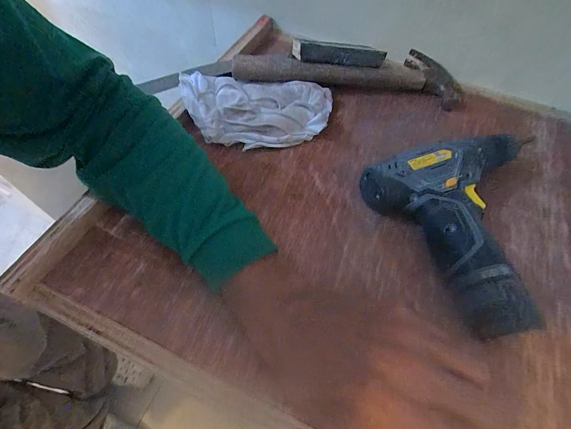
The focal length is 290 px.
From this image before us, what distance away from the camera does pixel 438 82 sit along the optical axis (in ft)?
1.417

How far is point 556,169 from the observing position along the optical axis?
1.243ft

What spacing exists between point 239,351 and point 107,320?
0.115 meters

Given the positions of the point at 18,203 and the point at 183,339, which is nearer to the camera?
the point at 183,339

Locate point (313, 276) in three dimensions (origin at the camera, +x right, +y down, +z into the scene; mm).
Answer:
(26, 59, 276)

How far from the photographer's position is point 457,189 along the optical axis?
29.3 cm

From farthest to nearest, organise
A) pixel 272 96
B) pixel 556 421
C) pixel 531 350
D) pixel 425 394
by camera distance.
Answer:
pixel 272 96
pixel 531 350
pixel 556 421
pixel 425 394

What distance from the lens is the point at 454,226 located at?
265mm

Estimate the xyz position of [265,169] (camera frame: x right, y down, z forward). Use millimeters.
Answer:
(-24, -52, 340)

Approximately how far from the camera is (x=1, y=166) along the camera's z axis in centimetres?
93.3

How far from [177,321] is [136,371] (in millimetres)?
910

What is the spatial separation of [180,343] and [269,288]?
91 millimetres

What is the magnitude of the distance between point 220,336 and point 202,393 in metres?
0.895

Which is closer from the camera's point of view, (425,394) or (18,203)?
(425,394)

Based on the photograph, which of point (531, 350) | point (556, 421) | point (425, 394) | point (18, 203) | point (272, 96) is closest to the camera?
point (425, 394)

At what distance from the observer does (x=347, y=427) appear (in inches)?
6.98

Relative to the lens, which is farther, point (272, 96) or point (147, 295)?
point (272, 96)

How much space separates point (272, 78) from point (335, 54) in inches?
3.73

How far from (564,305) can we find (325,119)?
1.028 feet

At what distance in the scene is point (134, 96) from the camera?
26.3 cm

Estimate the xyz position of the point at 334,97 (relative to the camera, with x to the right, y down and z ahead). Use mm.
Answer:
(67, -160, 401)

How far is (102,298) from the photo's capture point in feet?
0.841

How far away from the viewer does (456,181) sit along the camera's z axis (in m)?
0.298
